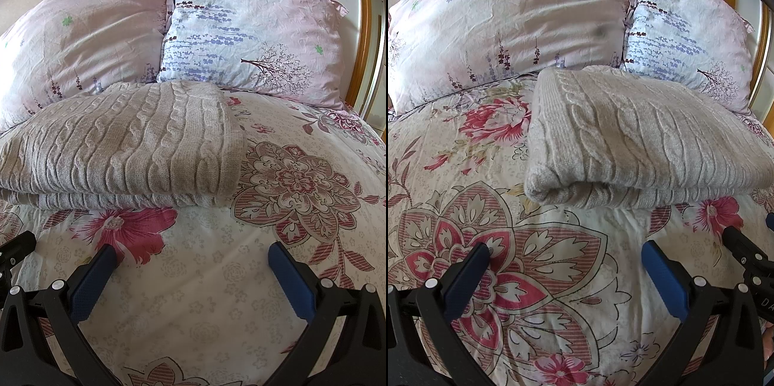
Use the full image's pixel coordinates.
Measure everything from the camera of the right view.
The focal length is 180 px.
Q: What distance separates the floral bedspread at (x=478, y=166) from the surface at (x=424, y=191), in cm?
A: 6 centimeters
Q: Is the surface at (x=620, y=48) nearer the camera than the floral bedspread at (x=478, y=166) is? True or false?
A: false
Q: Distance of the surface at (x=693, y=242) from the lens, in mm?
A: 115 millimeters
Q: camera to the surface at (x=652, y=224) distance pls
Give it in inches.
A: 5 inches
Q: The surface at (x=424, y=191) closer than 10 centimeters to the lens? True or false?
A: false
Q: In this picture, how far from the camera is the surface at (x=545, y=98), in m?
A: 0.11 meters
